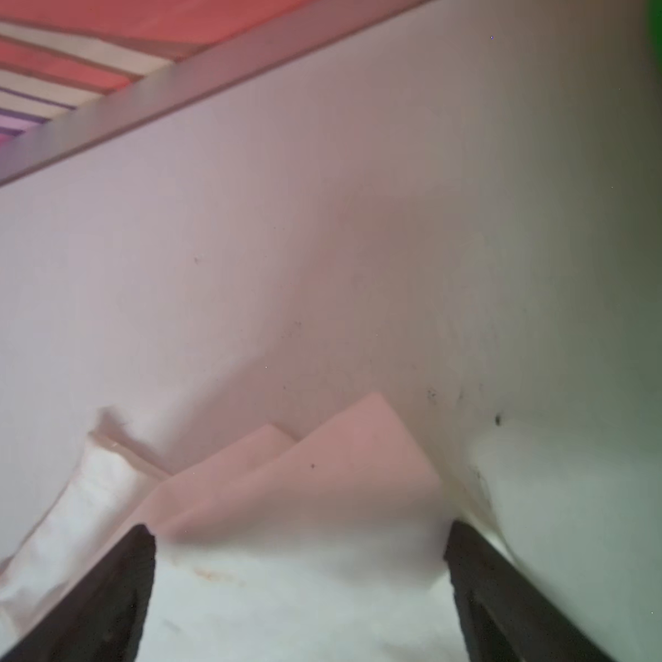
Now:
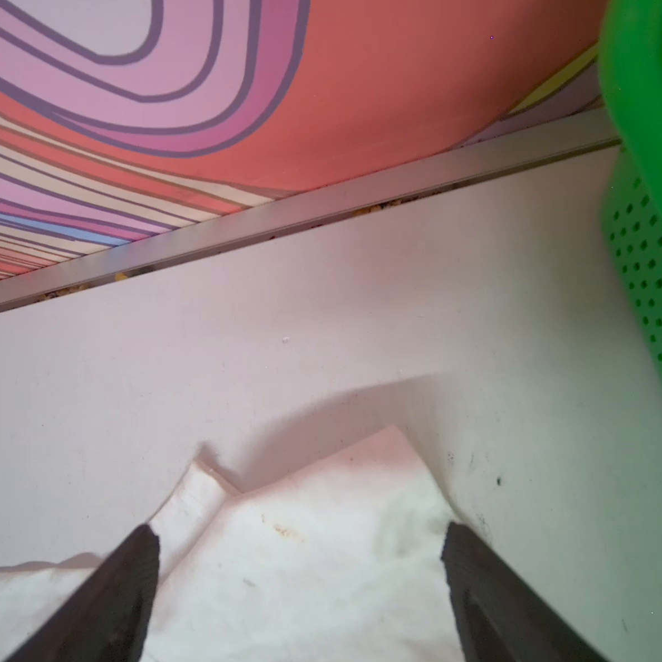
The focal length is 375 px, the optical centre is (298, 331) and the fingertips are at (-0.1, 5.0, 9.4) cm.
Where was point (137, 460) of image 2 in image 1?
[22, 441]
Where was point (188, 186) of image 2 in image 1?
[40, 44]
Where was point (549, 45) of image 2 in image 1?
out of view
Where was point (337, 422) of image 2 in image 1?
[280, 365]
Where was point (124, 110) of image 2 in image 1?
out of view
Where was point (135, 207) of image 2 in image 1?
out of view
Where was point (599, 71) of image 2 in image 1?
out of view
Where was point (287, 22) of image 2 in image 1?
out of view
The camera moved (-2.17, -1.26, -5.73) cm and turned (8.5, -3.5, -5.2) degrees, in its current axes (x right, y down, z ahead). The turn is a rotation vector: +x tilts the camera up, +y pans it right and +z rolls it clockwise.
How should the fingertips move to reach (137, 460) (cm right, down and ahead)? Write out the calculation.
In image 1: (22, 441)
Lens distortion: small
Corrected for the turn = (22, 441) rotated by (-8.5, 3.5, 5.2) degrees = (32, 473)
Parallax in x = 32 - 137 = -105 px
Pixels from centre = 32 - 298 = -266 px
Depth = (focal length * move right - pixels from centre * move ahead) / parallax = (375 * (-2.17) - (-266) * (-5.73)) / (-105) = (-813.75 - 1524.18) / (-105) = -2337.93 / (-105) = 22.3 cm
Right of the camera ≈ -9.5 cm
Down from the camera ≈ 7.1 cm
From the fingertips = (right, down, depth) - fingertips = (-9.5, 7.1, 22.3) - (-0.1, 5.0, 9.4) = (-9.4, 2.1, 12.9) cm
Between the fingers? no
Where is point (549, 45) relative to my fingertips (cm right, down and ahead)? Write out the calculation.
In image 1: out of view, so can't triangulate
Depth by eye ≈ 18.0 cm
Right of the camera ≈ 12.1 cm
Down from the camera ≈ -12.9 cm
From the fingertips = (right, down, depth) - fingertips = (12.1, -12.9, 18.0) - (-0.1, 5.0, 9.4) = (12.2, -17.9, 8.6) cm
Between the fingers? no
